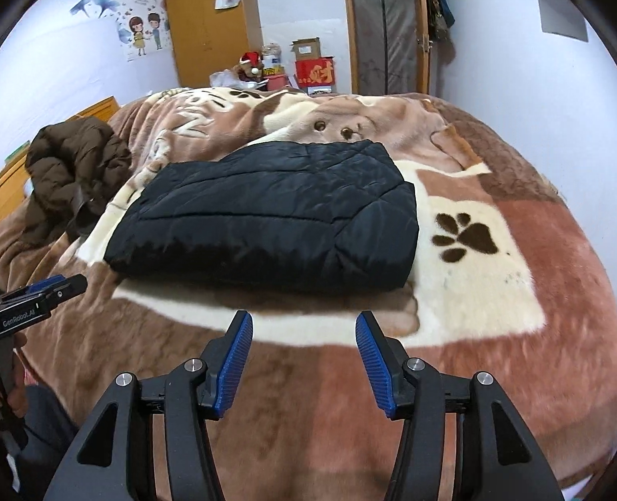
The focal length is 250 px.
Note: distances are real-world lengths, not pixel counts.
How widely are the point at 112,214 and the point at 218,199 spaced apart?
455mm

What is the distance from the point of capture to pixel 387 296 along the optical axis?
1.009ft

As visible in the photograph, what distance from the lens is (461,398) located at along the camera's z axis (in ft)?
0.197

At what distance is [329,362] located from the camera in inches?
9.80

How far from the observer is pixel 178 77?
1775 mm

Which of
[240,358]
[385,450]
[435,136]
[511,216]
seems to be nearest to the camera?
[240,358]

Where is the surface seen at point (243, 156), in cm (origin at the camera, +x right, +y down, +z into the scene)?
(-10.6, -15.4, 37.2)

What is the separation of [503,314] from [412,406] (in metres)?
0.293

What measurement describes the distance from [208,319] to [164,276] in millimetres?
98

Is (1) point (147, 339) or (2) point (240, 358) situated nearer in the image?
(2) point (240, 358)

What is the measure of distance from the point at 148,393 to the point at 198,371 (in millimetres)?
22

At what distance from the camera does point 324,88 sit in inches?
87.69

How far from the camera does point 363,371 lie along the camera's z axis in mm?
237

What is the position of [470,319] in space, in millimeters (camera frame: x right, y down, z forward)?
(209, 87, 257)

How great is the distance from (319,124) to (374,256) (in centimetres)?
49.8

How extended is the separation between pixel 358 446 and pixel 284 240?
0.231 metres

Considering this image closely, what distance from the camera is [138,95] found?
4.435 feet

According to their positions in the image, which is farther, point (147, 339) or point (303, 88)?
point (303, 88)

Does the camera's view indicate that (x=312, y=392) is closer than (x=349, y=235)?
Yes

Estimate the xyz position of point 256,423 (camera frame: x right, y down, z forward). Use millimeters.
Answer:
(-52, 173, 198)

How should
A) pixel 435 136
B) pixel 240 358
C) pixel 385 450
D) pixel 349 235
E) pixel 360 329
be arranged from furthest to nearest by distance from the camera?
pixel 435 136 → pixel 349 235 → pixel 385 450 → pixel 360 329 → pixel 240 358

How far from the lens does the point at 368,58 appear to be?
7.099ft

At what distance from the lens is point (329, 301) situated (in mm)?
310
